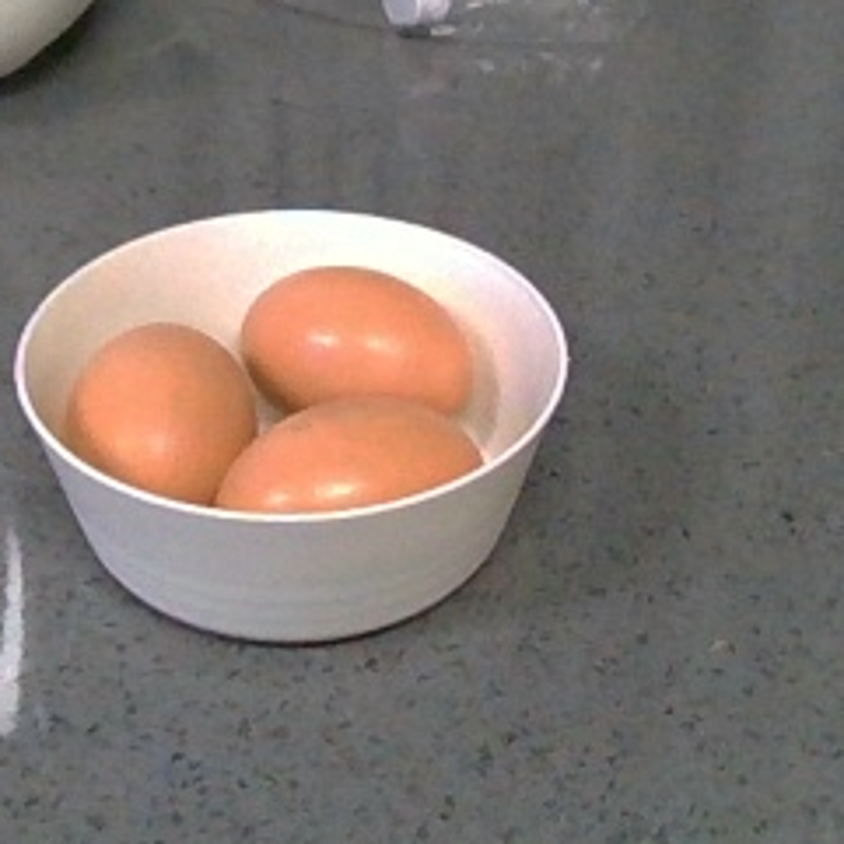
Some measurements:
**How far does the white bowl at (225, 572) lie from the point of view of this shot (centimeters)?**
26.8 cm

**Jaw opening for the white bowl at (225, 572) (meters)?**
0.109 m

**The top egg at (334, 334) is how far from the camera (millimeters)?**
321 mm

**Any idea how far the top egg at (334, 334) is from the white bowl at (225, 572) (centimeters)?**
7.2 cm

